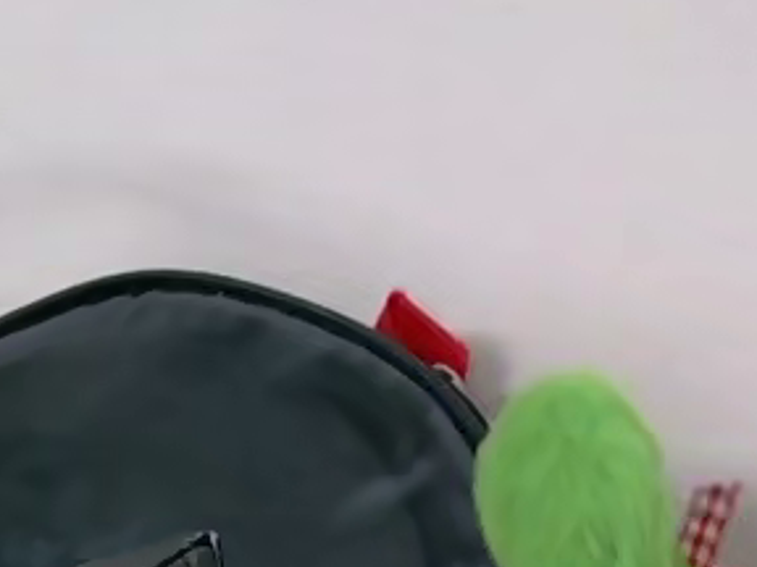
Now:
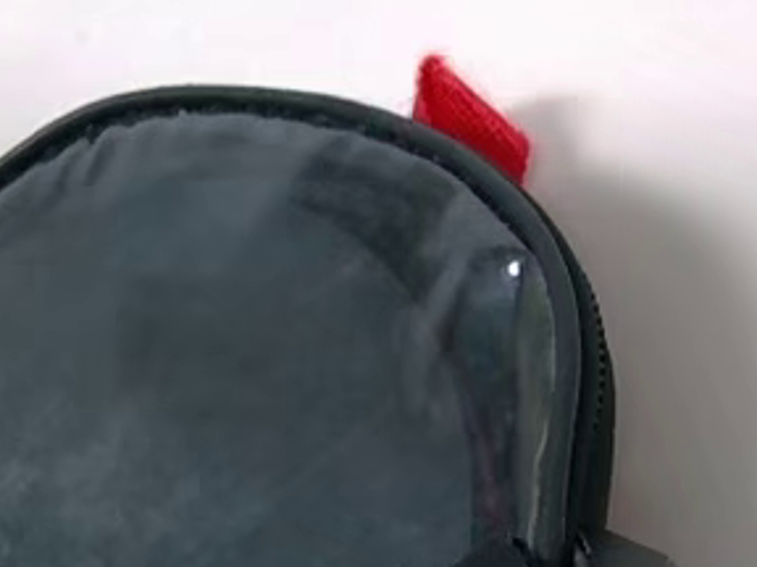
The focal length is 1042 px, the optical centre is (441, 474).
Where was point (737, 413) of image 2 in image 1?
out of view
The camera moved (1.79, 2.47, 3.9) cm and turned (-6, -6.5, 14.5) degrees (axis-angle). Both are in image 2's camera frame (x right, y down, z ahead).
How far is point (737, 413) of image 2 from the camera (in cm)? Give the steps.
In image 1: out of view, so can't triangulate
Depth by eye ~ 12.3 cm
